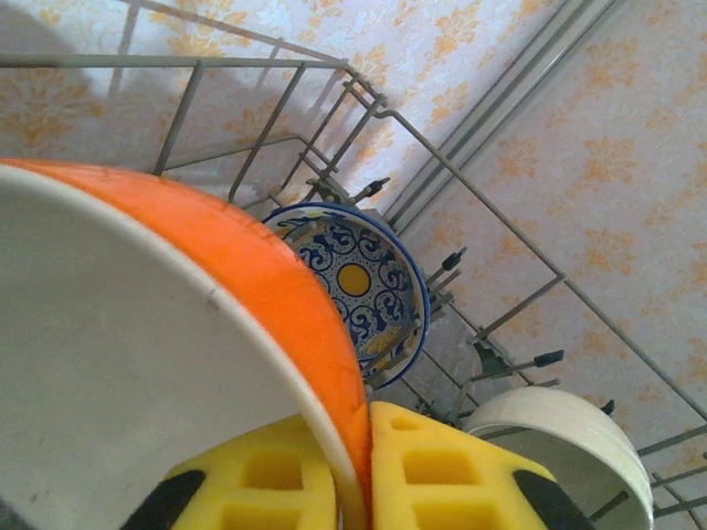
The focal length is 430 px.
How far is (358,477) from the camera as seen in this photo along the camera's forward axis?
0.07 m

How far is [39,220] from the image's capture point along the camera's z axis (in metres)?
0.09

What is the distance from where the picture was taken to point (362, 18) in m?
0.30

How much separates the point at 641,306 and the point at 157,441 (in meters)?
0.47

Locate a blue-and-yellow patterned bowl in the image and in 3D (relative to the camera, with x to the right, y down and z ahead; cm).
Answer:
(354, 282), at (-0.3, 1.4, 29.7)

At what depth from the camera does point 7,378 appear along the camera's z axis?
0.11 metres

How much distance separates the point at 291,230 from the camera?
0.27m

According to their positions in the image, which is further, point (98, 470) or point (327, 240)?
point (327, 240)

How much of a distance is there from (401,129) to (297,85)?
0.522 feet

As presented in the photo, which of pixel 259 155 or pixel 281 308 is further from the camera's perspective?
pixel 259 155

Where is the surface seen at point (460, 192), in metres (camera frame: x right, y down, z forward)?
(0.130, -0.087, 0.549)

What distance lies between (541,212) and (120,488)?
1.564 feet

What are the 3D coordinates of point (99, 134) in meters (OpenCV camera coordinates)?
(-0.152, -0.075, 0.252)

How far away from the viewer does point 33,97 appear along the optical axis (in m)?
0.22

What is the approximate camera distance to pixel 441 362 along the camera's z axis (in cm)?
43.0

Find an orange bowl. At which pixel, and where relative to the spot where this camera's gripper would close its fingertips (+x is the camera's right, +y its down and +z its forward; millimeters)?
[255,265], offset (-17, -34, -21)

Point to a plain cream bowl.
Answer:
(562, 443)

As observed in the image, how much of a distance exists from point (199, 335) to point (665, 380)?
18.76 inches

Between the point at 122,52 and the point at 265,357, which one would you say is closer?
the point at 265,357

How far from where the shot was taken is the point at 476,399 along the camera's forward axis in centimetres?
42.6
